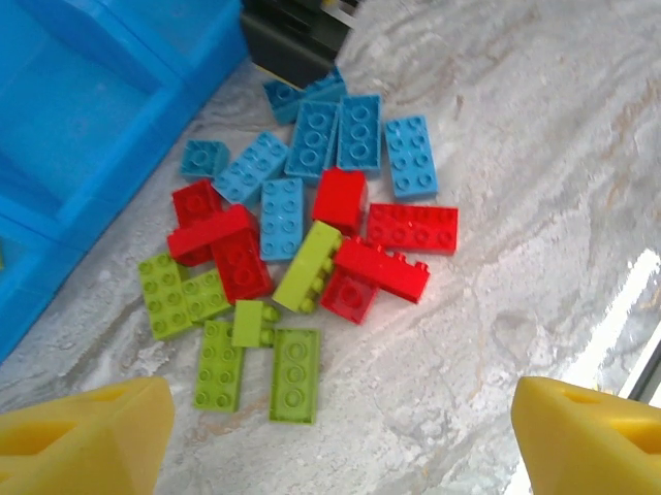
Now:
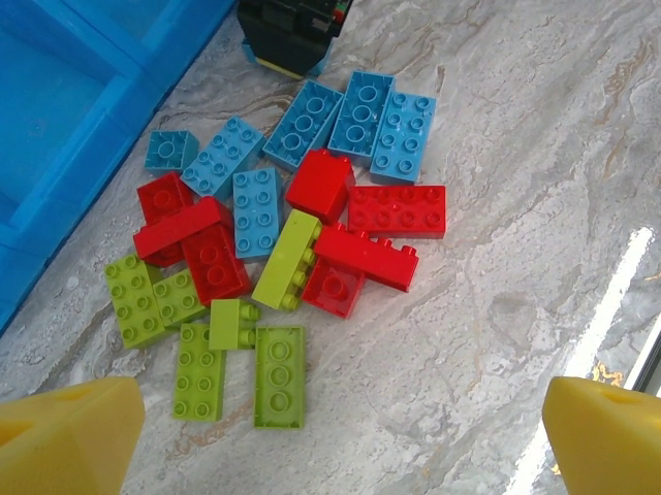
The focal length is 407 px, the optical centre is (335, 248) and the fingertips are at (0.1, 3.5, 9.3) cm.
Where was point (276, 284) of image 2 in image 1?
[296, 288]
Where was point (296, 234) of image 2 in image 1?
[318, 244]
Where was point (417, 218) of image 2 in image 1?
[431, 236]
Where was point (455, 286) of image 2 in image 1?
[462, 301]
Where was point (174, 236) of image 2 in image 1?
[204, 239]
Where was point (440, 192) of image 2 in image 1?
[453, 213]
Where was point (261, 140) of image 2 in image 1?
[288, 155]
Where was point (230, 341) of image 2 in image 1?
[252, 340]
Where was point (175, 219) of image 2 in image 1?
[206, 223]
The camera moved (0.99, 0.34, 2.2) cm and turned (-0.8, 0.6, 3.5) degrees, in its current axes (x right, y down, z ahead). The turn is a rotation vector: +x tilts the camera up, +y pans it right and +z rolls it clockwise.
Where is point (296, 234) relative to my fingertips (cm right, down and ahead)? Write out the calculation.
Same point in image 1: (318, 244)
Lens distortion: small
Corrected for the turn = (318, 244) rotated by (0.8, -0.6, -3.5) degrees = (313, 239)
Parallax in x = 313 - 296 = 17 px
Pixels from centre = 313 - 335 = -22 px
Depth = (focal length * move right - pixels from centre * move ahead) / parallax = (407 * 0.99 - (-22) * 2.2) / 17 = (402.93 - (-48.4)) / 17 = 451.33 / 17 = 26.5 cm
Right of the camera = (x - centre x) * depth / focal length = (296 - 335) * 26.5 / 407 = -2.5 cm
Down from the camera = (y - centre y) * depth / focal length = (234 - 248) * 26.5 / 407 = -0.9 cm
Offset = (right, down, depth) - fingertips = (-2.5, -0.9, 26.5) - (0.1, 3.5, 9.3) = (-2.6, -4.4, 17.2) cm
If I closed now, would that point be between the fingertips? no
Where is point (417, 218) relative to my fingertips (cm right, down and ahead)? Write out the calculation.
Same point in image 1: (431, 236)
Lens distortion: small
Corrected for the turn = (431, 236) rotated by (0.8, -0.6, -3.5) degrees = (425, 225)
Parallax in x = 425 - 417 = 8 px, too small to triangulate
Estimated depth ~ 26.4 cm
Right of the camera = (x - centre x) * depth / focal length = (417 - 335) * 26.4 / 407 = 5.3 cm
Down from the camera = (y - centre y) * depth / focal length = (218 - 248) * 26.4 / 407 = -1.9 cm
Offset = (right, down, depth) - fingertips = (5.3, -1.9, 26.4) - (0.1, 3.5, 9.3) = (5.2, -5.4, 17.1) cm
If I closed now, would that point be between the fingertips? no
